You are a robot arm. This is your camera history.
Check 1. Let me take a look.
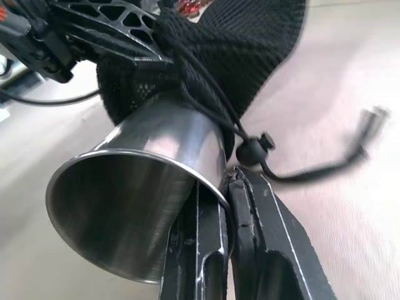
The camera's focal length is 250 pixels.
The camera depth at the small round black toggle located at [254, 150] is twelve centimetres.
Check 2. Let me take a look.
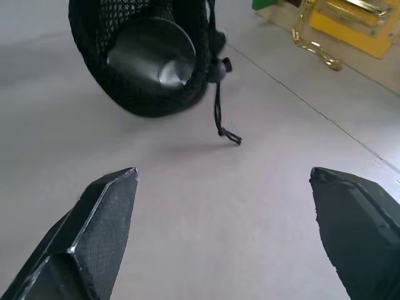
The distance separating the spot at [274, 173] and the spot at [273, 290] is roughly nine centimetres.
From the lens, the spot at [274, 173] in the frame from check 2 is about twenty centimetres away.
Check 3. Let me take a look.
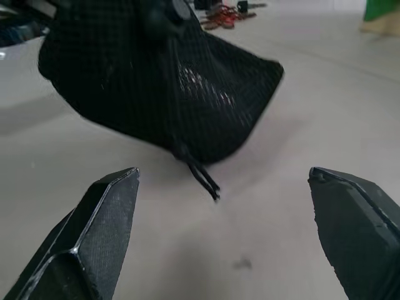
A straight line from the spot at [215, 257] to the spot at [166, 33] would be eleven centimetres long.
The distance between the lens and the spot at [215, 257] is eleven centimetres.
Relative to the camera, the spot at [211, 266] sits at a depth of eleven centimetres.
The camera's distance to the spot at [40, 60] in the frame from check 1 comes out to thirteen centimetres.
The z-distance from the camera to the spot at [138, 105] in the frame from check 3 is twelve centimetres.
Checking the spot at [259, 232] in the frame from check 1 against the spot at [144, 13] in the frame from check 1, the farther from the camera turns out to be the spot at [144, 13] in the frame from check 1.
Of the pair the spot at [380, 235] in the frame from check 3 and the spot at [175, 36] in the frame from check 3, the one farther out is the spot at [175, 36] in the frame from check 3.
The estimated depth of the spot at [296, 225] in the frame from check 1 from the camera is six centimetres.
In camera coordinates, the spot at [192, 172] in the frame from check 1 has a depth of six centimetres.
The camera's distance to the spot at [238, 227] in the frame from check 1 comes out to six centimetres.
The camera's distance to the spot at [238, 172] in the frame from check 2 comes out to twenty centimetres.
